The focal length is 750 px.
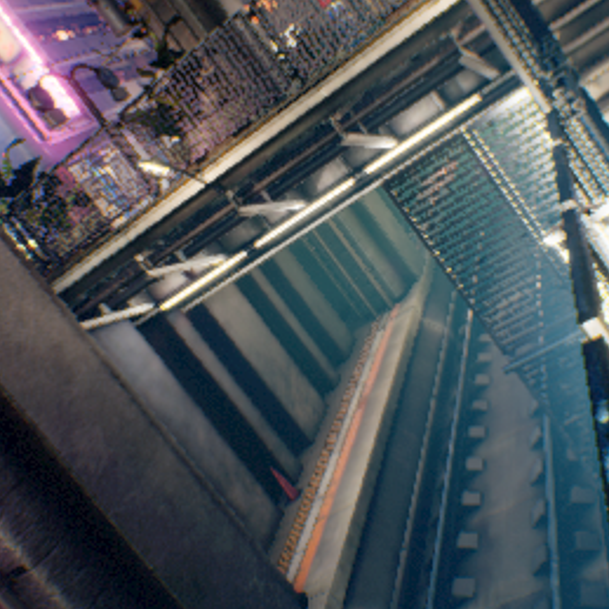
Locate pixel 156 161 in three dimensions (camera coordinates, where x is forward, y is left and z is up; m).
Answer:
(9.61, 1.91, 1.89)

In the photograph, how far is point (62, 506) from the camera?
9.29m

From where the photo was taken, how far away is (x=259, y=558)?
1105 cm

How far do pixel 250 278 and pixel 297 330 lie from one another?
1.77 metres

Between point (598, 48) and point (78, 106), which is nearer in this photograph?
point (598, 48)

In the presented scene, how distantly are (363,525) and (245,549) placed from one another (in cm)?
317

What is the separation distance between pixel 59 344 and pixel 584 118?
271 inches

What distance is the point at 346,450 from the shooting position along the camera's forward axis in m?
15.6

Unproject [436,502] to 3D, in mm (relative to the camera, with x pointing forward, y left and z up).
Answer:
(14370, -2459, -3577)

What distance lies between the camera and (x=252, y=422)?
1563 centimetres

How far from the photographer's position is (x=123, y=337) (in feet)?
45.1

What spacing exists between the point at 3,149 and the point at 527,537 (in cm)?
2851

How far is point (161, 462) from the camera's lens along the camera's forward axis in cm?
1037

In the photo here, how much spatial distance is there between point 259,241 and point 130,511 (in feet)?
16.4

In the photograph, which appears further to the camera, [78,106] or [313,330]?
[78,106]

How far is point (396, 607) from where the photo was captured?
1224 cm

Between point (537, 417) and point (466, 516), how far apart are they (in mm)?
2458

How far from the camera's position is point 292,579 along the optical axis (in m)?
12.8

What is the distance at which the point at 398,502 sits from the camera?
1447 centimetres

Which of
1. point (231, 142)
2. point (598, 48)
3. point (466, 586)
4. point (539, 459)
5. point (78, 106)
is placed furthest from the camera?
point (78, 106)

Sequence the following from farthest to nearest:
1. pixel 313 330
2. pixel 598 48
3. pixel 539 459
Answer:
pixel 313 330 → pixel 539 459 → pixel 598 48

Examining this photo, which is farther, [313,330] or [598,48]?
[313,330]

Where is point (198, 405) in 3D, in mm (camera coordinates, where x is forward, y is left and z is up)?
(14524, 1982, -1828)
